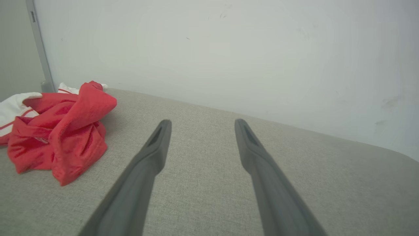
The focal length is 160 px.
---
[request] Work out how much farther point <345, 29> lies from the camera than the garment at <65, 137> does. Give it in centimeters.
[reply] 30.2 centimeters
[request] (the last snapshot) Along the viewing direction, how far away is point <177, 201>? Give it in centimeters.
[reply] 21.5 centimeters
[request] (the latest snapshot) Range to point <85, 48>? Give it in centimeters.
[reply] 62.8 centimeters
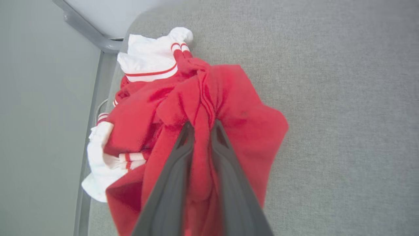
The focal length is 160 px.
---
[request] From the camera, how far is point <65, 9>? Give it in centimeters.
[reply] 47.8 centimeters
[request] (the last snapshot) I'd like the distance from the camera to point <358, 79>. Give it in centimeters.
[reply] 20.2 centimeters
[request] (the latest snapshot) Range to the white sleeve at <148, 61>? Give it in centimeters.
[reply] 22.6 centimeters
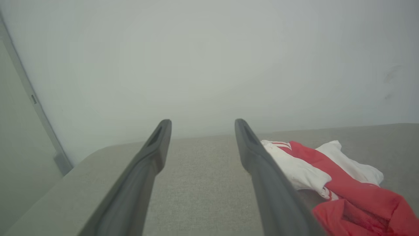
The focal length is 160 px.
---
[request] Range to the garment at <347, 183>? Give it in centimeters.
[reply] 21.2 centimeters
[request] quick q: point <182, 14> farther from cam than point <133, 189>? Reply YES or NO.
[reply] YES
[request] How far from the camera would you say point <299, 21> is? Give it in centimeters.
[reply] 53.3 centimeters
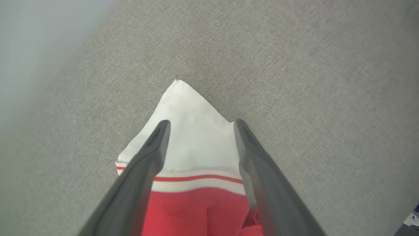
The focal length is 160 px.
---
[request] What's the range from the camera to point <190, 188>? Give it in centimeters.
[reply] 15.0 centimeters
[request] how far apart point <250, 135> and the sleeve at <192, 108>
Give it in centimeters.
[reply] 11.0 centimeters
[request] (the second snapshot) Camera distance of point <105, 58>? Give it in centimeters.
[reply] 65.5 centimeters
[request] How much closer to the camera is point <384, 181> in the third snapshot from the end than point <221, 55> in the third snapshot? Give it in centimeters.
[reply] 40.9 centimeters
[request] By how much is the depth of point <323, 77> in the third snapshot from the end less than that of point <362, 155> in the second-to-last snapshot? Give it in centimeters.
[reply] 12.6 centimeters
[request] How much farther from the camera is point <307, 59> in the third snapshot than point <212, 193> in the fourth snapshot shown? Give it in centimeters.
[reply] 42.8 centimeters
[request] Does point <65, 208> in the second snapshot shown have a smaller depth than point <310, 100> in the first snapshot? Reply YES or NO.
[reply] YES
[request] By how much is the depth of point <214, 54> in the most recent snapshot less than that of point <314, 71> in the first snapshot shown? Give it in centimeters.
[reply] 38.4 centimeters
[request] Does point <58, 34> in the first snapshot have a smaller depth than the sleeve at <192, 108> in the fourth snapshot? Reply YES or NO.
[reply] NO
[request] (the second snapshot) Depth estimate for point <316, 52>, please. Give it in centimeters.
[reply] 22.3 centimeters
